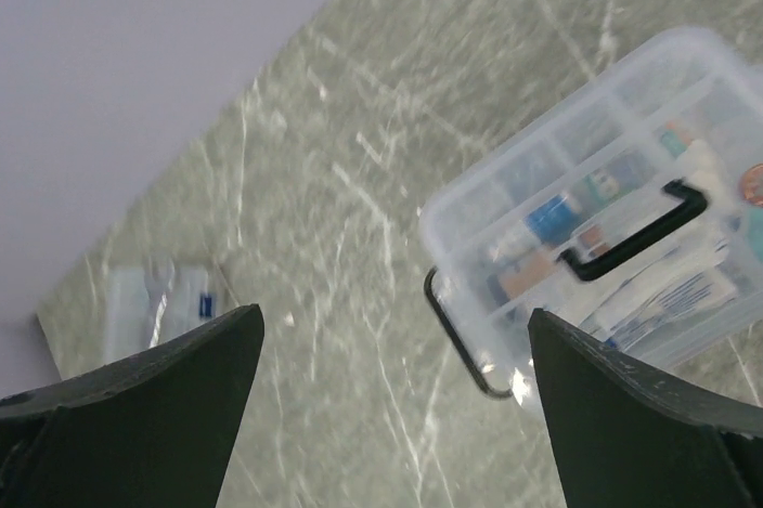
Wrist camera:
**In the frame, are the jaws right or left of the case @ (162, 308)?**
right

**Hey, is the dark handle @ (641, 239) off to the right of your fingertips?**
Yep.

**Does moving the case @ (162, 308) to where the dark handle @ (641, 239) is mean moving it farther from the camera or closer to the camera?**
closer

